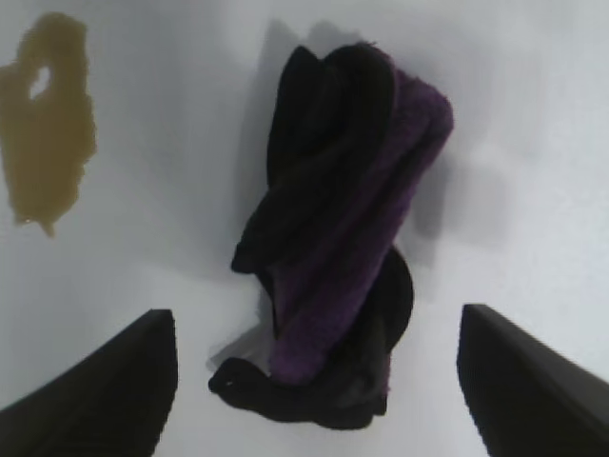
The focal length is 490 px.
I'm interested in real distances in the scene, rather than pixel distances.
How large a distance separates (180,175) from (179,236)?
22mm

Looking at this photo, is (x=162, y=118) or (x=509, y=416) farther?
(x=162, y=118)

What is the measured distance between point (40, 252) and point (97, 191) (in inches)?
1.37

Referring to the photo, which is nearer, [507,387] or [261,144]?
[507,387]

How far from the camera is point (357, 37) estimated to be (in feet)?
0.474

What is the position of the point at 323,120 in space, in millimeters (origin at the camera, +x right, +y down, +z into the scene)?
(4, -24, 121)

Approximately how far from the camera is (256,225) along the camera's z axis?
135 millimetres

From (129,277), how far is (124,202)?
28 millimetres

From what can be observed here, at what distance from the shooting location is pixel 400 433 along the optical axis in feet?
0.585

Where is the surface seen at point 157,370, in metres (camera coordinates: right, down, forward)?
(-0.033, 0.034, 0.108)

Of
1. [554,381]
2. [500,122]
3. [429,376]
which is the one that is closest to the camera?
[554,381]

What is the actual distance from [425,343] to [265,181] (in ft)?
0.254

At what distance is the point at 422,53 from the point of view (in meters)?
0.143

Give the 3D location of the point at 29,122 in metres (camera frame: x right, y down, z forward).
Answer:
(-0.095, -0.033, 0.168)

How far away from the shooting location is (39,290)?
0.610 ft

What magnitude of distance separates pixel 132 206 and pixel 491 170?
11.9cm

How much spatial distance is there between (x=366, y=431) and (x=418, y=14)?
143mm

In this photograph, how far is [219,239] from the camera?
16.8cm

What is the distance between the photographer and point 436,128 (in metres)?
0.125

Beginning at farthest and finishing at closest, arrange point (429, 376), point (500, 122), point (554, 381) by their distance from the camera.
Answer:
point (429, 376) → point (500, 122) → point (554, 381)

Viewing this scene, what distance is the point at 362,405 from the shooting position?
150 mm

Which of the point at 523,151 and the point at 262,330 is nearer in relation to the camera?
the point at 523,151

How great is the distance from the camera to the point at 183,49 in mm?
154
